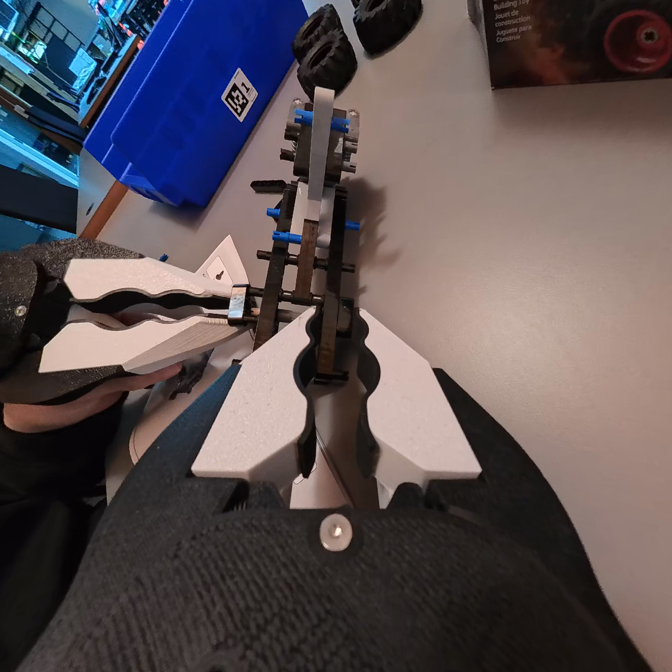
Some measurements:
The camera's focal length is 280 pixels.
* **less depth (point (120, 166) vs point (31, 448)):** point (31, 448)
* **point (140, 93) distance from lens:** 10.3 inches
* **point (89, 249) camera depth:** 6.2 inches
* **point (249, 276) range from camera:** 9.8 inches
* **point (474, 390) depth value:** 4.9 inches
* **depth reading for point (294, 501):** 5.9 inches
